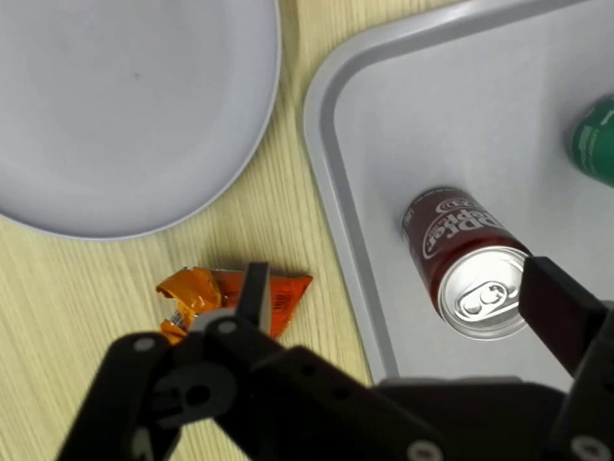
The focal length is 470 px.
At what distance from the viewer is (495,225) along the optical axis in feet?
0.819

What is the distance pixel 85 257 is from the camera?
1.157 ft

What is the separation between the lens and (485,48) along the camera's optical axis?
0.962 feet

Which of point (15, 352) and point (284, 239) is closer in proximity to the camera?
point (284, 239)

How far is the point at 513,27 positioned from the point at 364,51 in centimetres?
9.5

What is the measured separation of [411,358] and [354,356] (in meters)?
0.045

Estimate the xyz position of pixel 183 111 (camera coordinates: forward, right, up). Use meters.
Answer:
(0.310, -0.082, 0.079)

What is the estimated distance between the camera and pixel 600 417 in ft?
0.243

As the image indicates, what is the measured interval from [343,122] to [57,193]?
20.6cm

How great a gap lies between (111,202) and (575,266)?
0.340 metres

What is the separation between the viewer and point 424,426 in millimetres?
72

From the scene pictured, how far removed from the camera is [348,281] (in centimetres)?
33.7

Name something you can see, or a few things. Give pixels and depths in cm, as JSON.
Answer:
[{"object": "red can", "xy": [465, 256], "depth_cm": 23.0}, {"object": "orange bag", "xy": [284, 298], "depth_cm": 33.0}]

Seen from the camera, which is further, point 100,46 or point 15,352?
point 15,352

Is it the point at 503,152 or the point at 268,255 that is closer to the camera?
the point at 503,152

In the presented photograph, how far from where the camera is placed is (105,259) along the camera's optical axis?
35.3cm

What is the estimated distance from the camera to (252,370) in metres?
0.096

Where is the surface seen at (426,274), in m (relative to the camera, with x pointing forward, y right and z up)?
(0.255, 0.065, -0.024)
